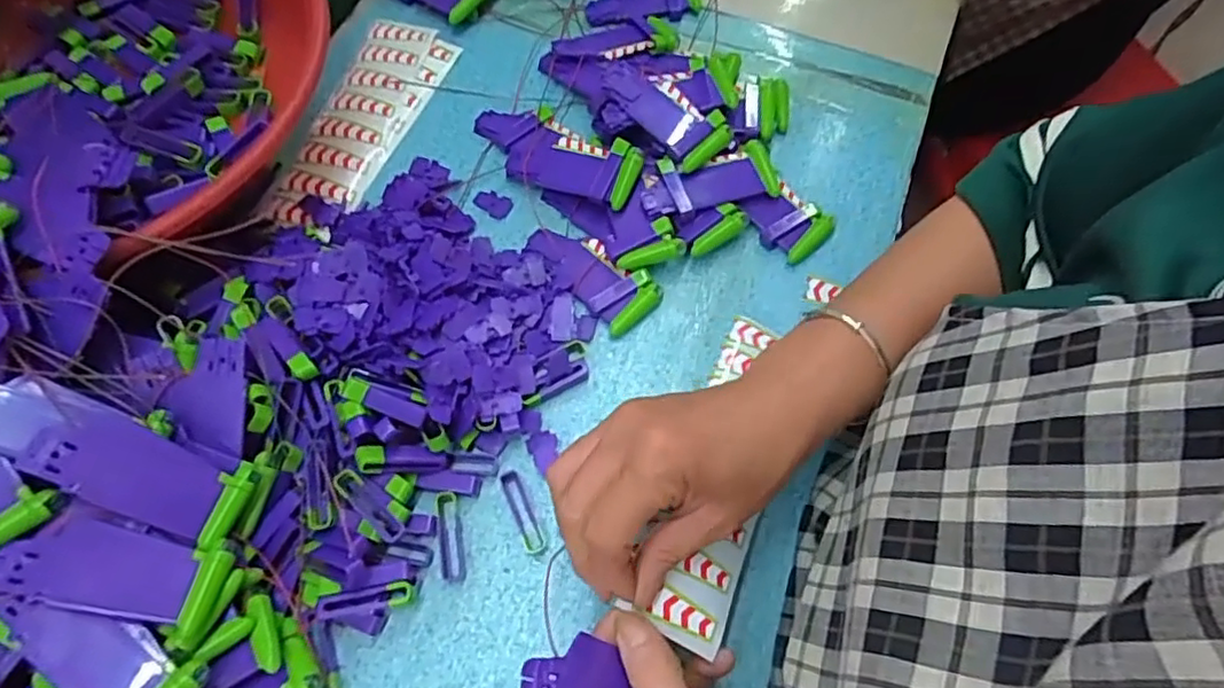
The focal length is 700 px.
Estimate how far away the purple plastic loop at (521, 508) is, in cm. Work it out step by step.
Edges: (507, 471), (540, 555)
Real size: about 5.0 cm
Apparent size = sqrt((540 - 507)^2 + (555 - 471)^2) = 90 px
Depth = focal length * real size / apparent size = 700 * 5.0 / 90 = 38.9 cm
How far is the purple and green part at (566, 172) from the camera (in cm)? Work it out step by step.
Edges: (514, 146), (637, 183)
Real size: about 8.5 cm
Apparent size = sqrt((637 - 514)^2 + (183 - 146)^2) = 128 px
Depth = focal length * real size / apparent size = 700 * 8.5 / 128 = 46.5 cm
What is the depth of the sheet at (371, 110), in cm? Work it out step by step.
Edges: (425, 26), (292, 225)
Real size: about 17.0 cm
Apparent size = sqrt((425 - 292)^2 + (225 - 26)^2) = 239 px
Depth = focal length * real size / apparent size = 700 * 17.0 / 239 = 49.8 cm
